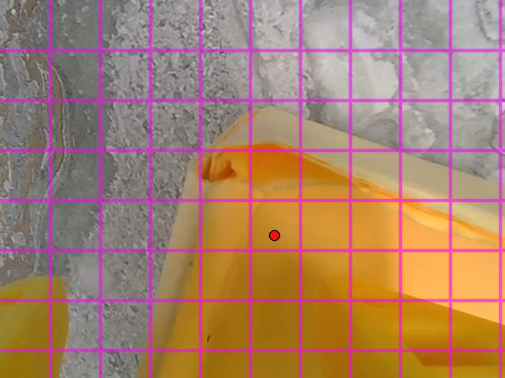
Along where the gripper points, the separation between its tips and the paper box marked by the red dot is 0.022 metres.
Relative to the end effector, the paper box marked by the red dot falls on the right.
